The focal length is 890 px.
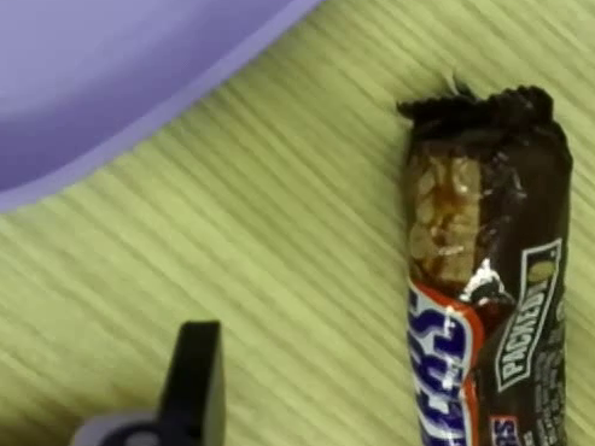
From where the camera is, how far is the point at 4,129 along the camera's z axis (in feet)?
0.622

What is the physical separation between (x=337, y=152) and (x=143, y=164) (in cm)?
4.3

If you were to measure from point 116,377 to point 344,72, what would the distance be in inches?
3.51

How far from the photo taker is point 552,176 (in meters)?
0.167

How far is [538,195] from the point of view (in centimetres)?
16.6

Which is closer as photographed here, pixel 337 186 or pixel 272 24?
pixel 272 24

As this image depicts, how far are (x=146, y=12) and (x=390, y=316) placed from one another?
0.285 ft

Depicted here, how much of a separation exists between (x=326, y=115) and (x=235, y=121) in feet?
0.065

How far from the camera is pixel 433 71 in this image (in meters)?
0.193

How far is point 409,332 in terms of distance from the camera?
179mm

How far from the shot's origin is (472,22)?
7.51 inches

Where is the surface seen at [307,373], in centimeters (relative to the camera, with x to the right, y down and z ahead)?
(0.2, 3.6, 20.9)

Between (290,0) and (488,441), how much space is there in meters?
0.094

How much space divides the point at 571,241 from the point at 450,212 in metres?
0.050

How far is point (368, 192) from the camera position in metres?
0.199

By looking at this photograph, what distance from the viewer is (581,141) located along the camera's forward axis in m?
0.197

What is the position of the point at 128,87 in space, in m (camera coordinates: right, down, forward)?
(-0.035, -0.028, 0.186)

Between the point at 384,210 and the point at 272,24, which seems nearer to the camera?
the point at 272,24

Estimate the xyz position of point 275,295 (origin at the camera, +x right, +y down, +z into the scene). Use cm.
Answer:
(-0.5, 1.7, 20.5)

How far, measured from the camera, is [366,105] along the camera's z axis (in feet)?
0.639

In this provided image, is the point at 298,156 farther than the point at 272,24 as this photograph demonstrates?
Yes
